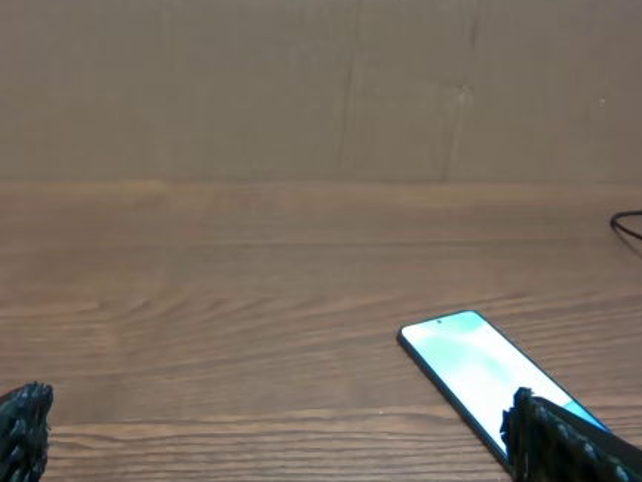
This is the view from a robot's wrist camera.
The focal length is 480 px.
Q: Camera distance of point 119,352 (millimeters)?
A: About 331 millimeters from the camera.
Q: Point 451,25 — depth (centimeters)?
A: The depth is 57.6 centimeters.
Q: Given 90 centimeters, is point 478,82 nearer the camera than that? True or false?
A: True
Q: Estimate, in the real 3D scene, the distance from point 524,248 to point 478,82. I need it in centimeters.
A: 22.6 centimeters
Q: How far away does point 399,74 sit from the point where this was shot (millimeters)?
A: Approximately 590 millimeters.
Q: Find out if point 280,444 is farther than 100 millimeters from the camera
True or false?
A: True
